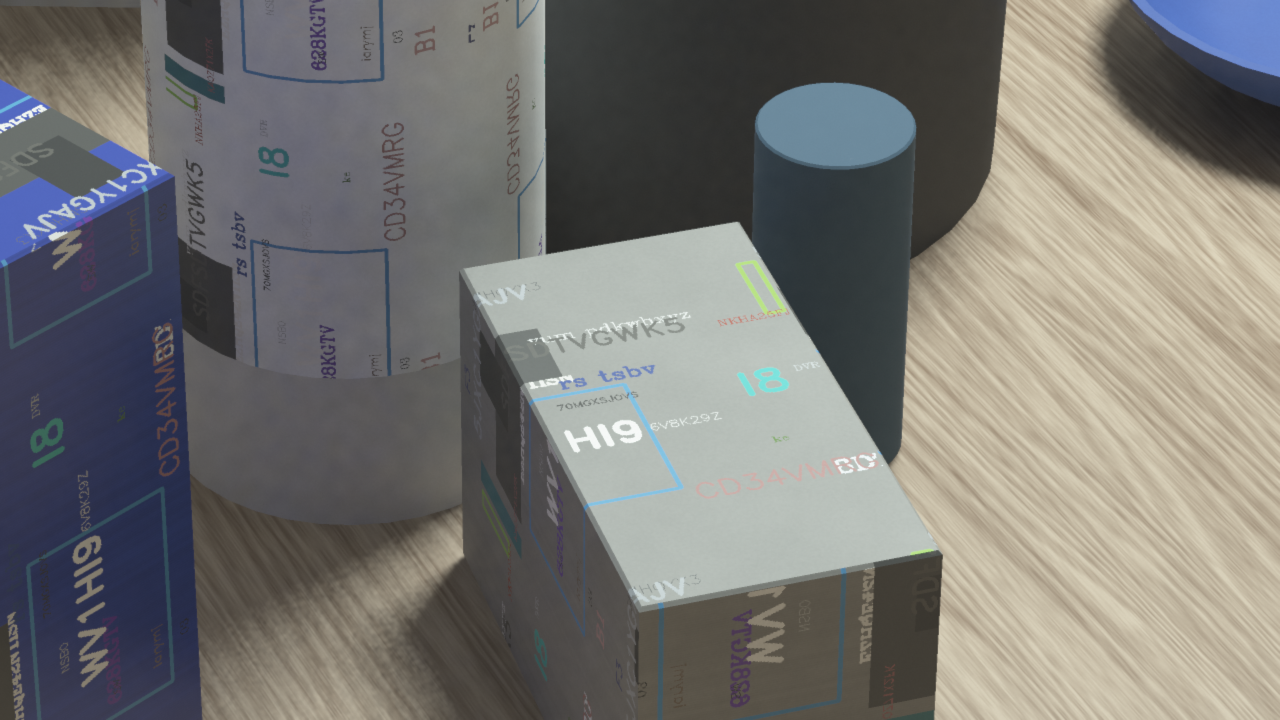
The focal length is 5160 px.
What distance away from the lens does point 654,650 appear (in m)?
1.011

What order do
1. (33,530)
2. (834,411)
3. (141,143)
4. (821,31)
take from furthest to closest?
1. (141,143)
2. (821,31)
3. (834,411)
4. (33,530)

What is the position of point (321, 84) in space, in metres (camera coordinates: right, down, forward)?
(-0.067, -0.058, 1.088)

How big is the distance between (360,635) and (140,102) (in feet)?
0.744

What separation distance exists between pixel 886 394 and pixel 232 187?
0.158 meters

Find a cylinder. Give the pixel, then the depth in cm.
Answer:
(842, 235), 113.0 cm

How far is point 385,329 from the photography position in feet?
3.691

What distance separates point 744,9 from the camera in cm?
117.4

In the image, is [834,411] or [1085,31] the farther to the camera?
[1085,31]

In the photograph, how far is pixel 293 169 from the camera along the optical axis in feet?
3.613

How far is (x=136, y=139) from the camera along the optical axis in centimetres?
128.5

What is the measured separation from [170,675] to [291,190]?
12.4 cm

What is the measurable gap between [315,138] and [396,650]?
0.371 ft

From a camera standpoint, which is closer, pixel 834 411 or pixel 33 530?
pixel 33 530

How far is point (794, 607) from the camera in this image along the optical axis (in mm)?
1016

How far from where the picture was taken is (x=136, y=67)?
1.313 metres

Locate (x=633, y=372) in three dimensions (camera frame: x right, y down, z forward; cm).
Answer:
(-0.1, 0.3, 107.0)

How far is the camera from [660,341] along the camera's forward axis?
1.079 metres
